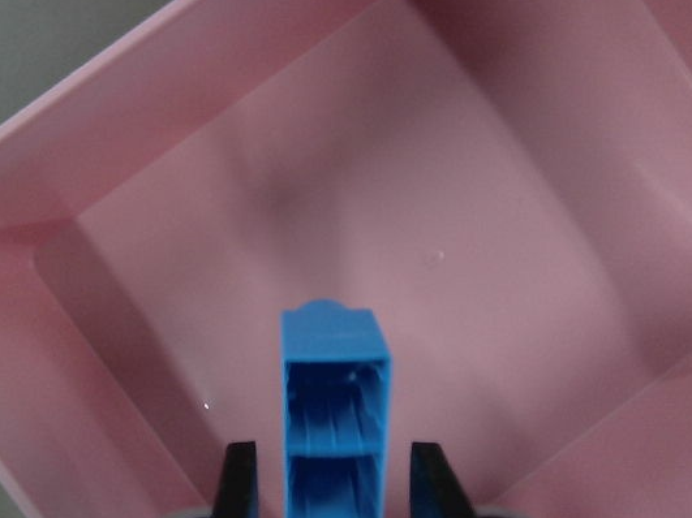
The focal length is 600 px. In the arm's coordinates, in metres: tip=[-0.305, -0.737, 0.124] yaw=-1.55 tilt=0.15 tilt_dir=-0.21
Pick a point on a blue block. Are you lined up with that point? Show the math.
Blue block: at (336, 359)
Going straight down, the gripper lands at: (336, 461)
Gap right in the image ≈ 0.002 m
Gap up in the image ≈ 0.026 m
Image right, in the arm's axes = (cos(yaw), sin(yaw)) = (cos(-1.55), sin(-1.55)) = (0.021, -1.000)
Image up, in the arm's axes = (-sin(yaw), cos(yaw)) = (1.000, 0.021)
Move = gap right · image right + gap up · image up = 0.002 · (0.021, -1.000) + 0.026 · (1.000, 0.021) = (0.026, -0.001) m
New position = tip + move = (-0.305, -0.737) + (0.026, -0.001) = (-0.279, -0.738) m
Distance to move = √(0.026² + (-0.001)²) = 0.026 m
Lined up (within 0.02 m)? 0.026 ≥ 0.02, so no
